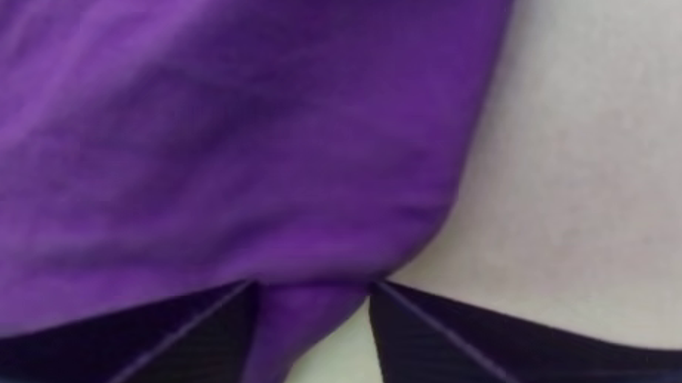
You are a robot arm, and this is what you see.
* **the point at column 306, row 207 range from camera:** 10.8 cm.
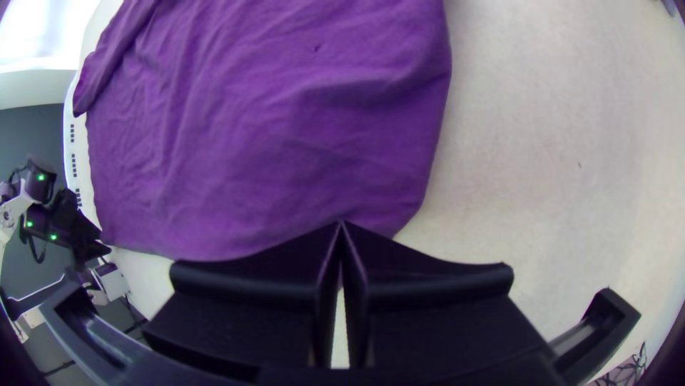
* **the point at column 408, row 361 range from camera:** 2.7 cm.
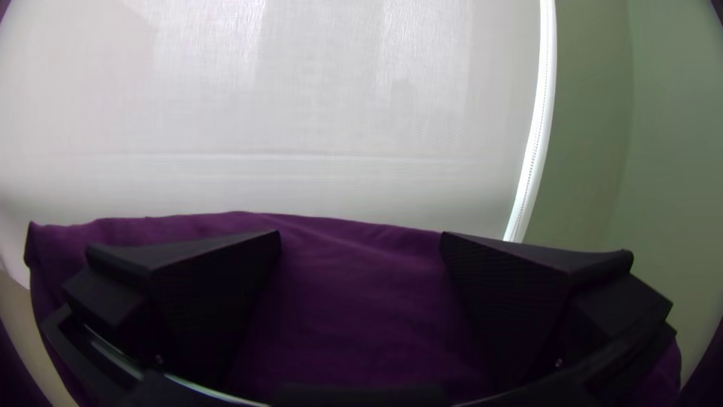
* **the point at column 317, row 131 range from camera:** 28.6 cm.
